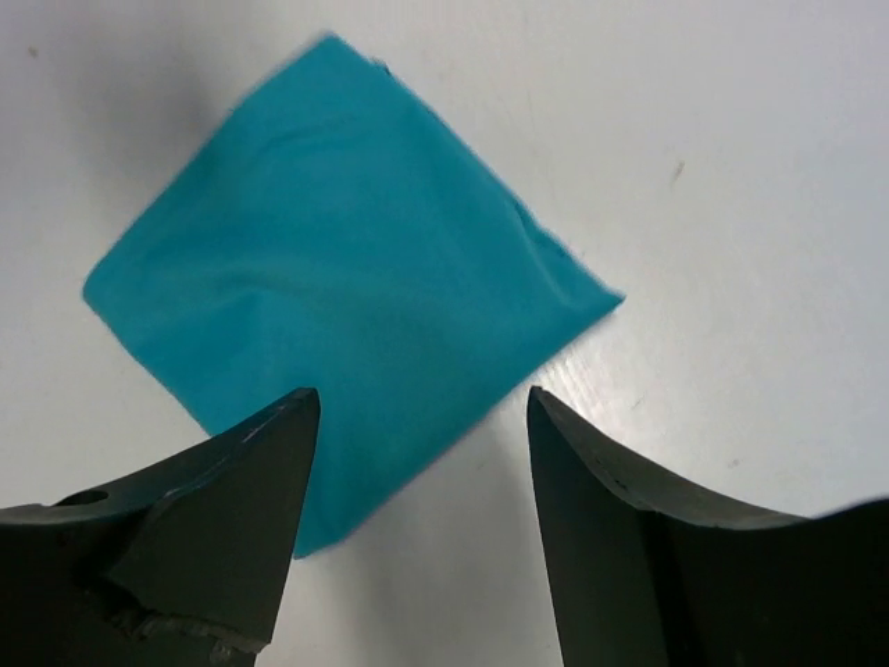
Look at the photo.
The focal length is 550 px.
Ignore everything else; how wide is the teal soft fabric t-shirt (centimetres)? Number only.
19.1
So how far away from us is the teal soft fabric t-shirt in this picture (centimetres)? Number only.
26.6
